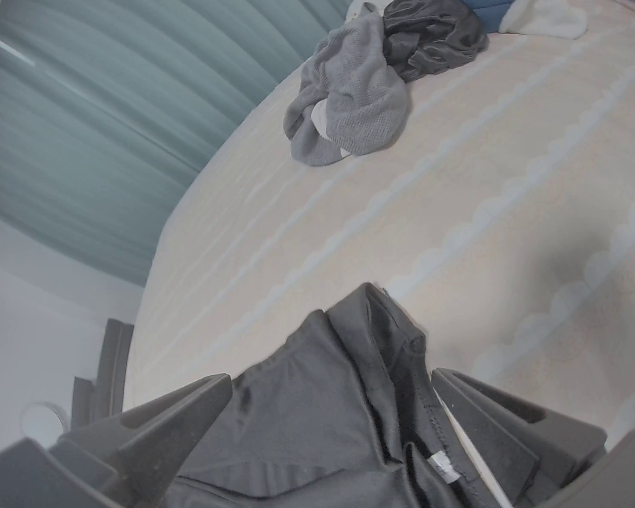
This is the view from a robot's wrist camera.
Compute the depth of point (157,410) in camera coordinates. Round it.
around 5 centimeters
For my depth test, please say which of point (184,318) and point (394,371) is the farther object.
point (184,318)
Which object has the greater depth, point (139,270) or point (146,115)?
point (139,270)
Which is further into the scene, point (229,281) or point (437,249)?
point (229,281)
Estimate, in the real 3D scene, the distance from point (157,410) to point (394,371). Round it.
around 13 centimeters
